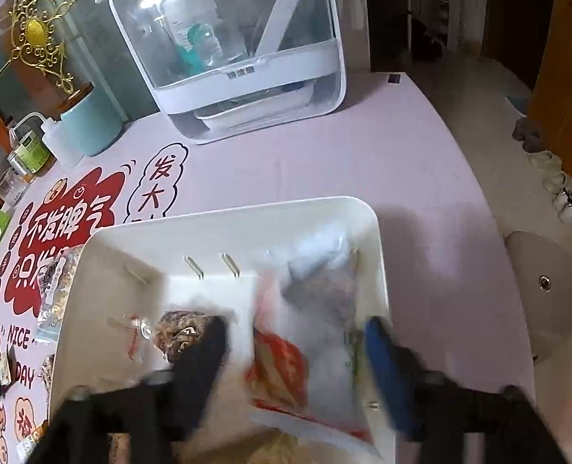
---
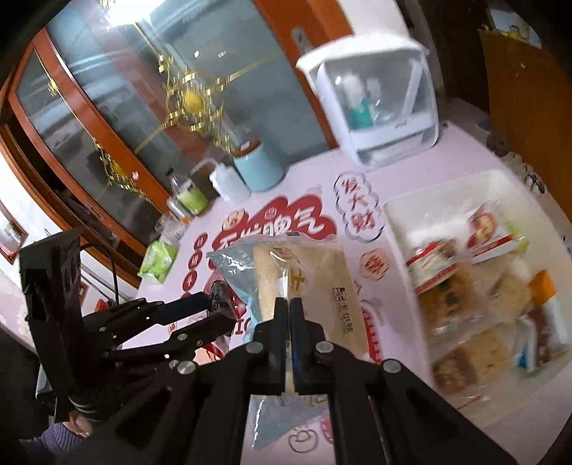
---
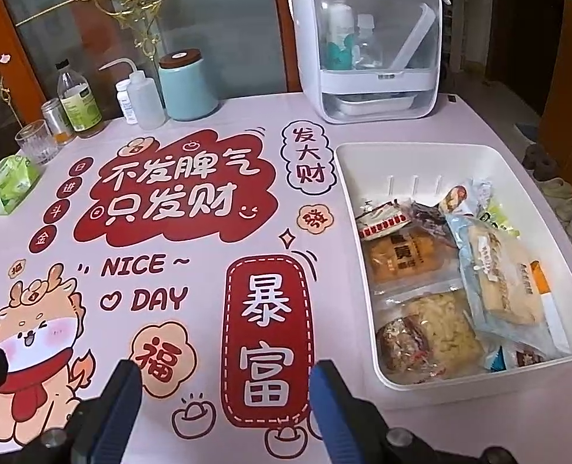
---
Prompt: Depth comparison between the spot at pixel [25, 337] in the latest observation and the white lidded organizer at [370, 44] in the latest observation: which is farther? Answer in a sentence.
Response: The white lidded organizer at [370, 44] in the latest observation sits farther back.

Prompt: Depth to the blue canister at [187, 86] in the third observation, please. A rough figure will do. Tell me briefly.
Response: Looks like 26 inches.

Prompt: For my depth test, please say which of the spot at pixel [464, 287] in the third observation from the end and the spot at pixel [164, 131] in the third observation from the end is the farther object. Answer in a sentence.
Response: It would be the spot at pixel [164, 131] in the third observation from the end.

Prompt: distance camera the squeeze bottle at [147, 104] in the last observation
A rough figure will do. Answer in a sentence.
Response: It's 27 inches away.

